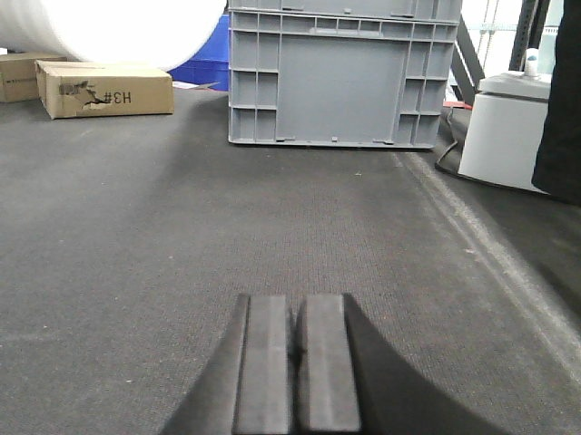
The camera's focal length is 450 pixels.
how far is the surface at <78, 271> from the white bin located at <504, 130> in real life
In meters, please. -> 0.588m.
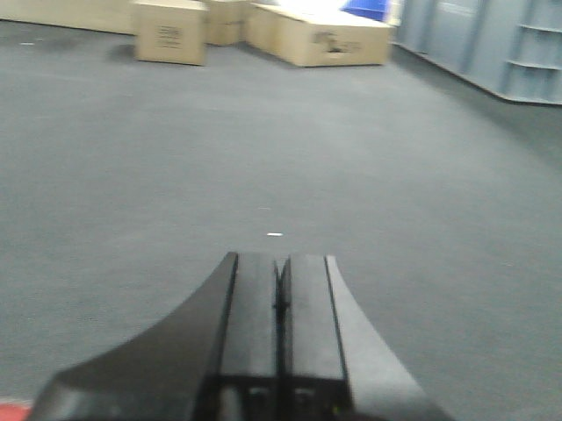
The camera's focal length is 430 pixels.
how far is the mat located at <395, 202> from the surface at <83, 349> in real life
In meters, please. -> 0.318m.
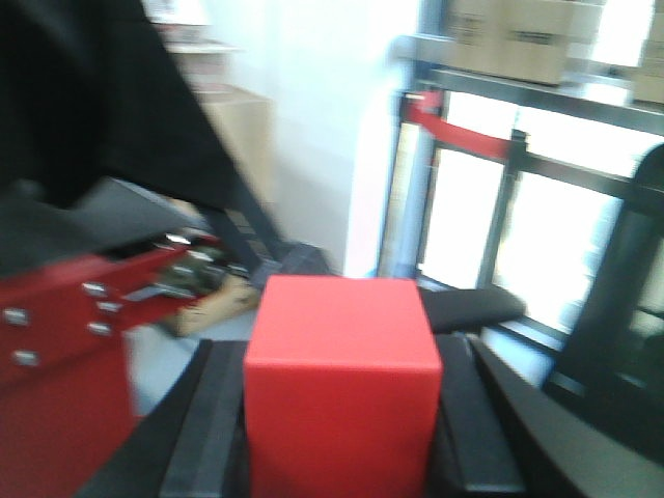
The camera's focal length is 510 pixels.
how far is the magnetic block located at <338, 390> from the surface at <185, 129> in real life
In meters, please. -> 0.687m.
